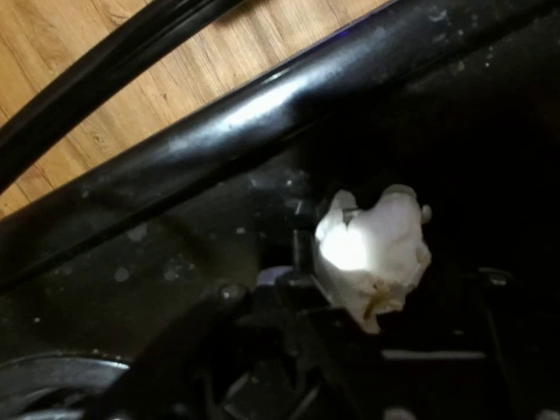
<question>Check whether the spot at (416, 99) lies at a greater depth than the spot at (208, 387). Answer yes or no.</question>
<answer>yes</answer>
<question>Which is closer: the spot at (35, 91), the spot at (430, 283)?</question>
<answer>the spot at (430, 283)</answer>
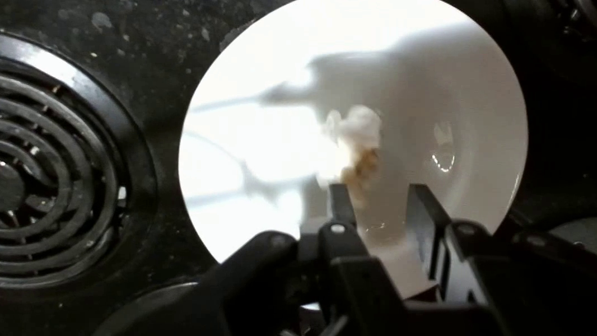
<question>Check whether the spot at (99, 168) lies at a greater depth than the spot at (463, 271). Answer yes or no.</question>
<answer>yes</answer>
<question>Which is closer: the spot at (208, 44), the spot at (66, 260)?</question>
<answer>the spot at (208, 44)</answer>
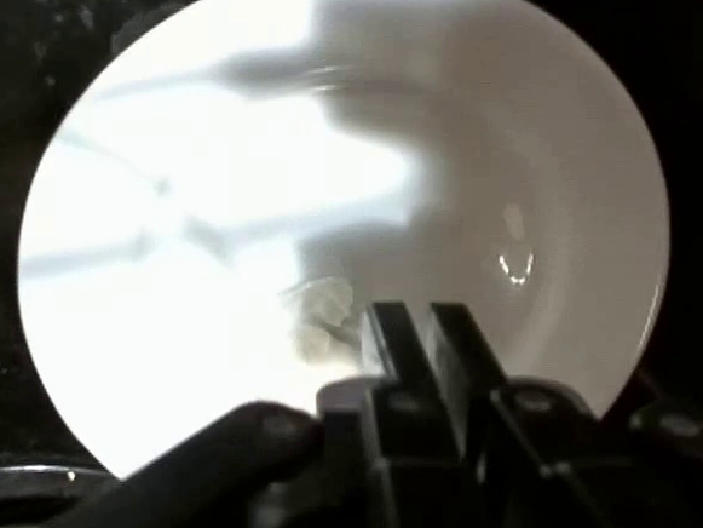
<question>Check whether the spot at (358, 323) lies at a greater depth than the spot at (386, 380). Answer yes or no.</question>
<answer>yes</answer>
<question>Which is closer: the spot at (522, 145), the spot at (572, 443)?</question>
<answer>the spot at (572, 443)</answer>
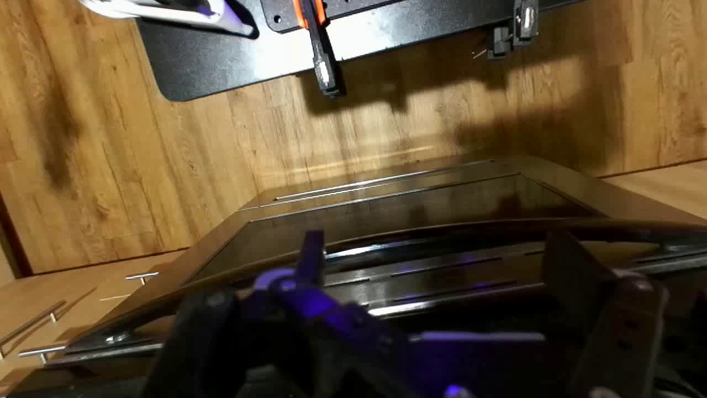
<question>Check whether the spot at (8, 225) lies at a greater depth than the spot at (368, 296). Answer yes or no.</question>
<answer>yes</answer>
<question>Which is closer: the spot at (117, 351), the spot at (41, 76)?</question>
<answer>the spot at (117, 351)</answer>
